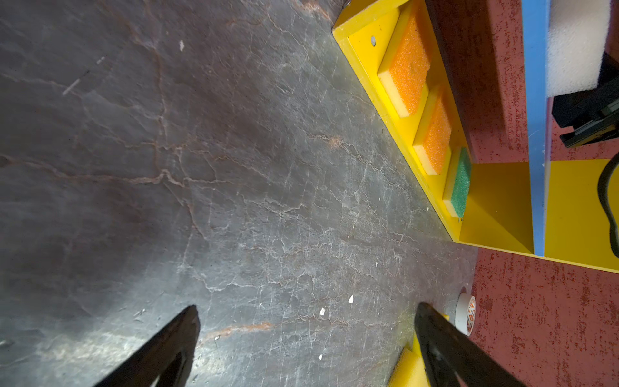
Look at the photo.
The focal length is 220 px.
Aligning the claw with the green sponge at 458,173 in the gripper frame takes 29.2 cm right and 6.8 cm down.
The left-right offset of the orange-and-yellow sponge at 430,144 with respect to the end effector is 18.1 cm right.
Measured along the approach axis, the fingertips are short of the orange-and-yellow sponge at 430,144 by 24.4 cm.
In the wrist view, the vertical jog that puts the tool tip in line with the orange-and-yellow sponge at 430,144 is 0.5 cm up.
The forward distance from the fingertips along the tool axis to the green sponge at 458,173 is 31.9 cm.
